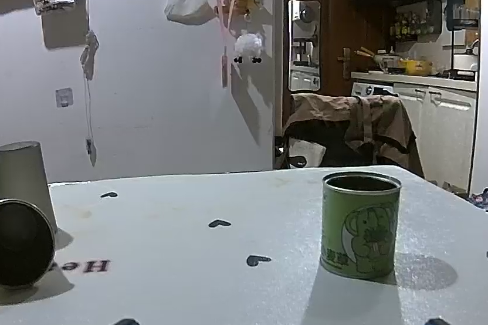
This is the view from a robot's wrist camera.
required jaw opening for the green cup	7.0 cm
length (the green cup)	10.5 cm
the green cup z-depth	38.1 cm
